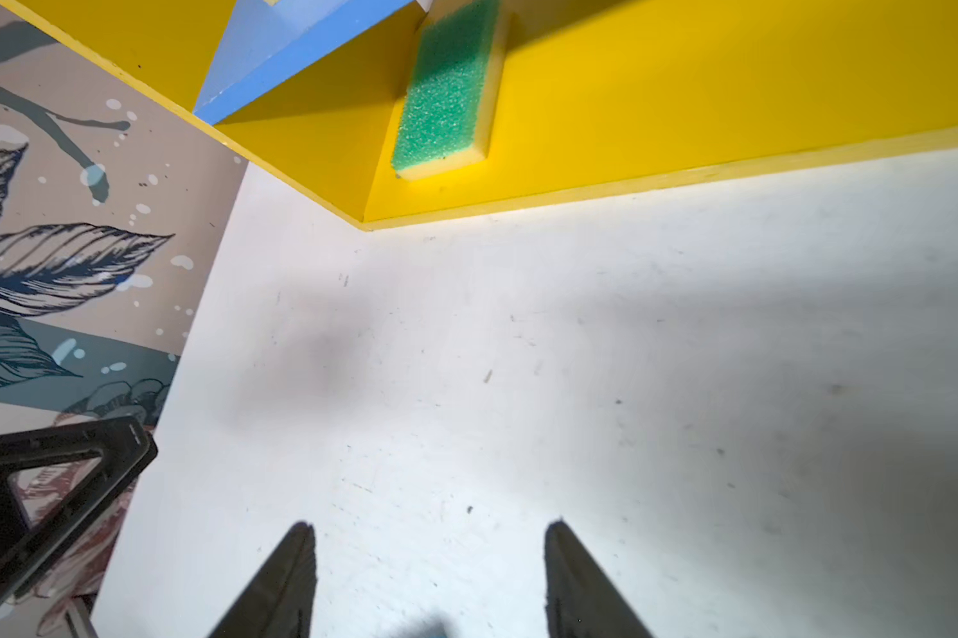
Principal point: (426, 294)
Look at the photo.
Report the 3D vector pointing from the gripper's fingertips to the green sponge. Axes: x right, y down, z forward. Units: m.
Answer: [0.017, -0.180, 0.189]
